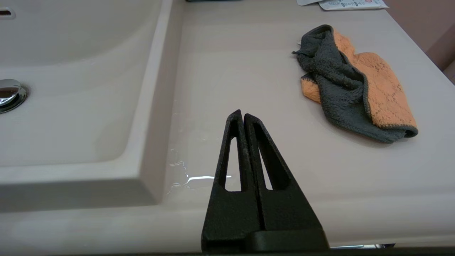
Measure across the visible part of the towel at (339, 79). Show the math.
Physical size ≈ 17.4 cm
Edge pixels: (293, 51), (416, 127)
Size in pixels = √((416 − 293)² + (127 − 51)²) = 145 px
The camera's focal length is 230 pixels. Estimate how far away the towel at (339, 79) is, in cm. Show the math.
Distance from the camera = focal length × physical size ÷ size in pixels = 230 × 17.4 ÷ 145 = 27.6 cm
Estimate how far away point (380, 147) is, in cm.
25.6
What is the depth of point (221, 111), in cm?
27.9
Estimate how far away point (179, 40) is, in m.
0.349
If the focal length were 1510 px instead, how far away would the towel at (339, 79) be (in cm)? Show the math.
Distance from the camera = focal length × physical size ÷ size in pixels = 1510 × 17.4 ÷ 145 = 181.2 cm
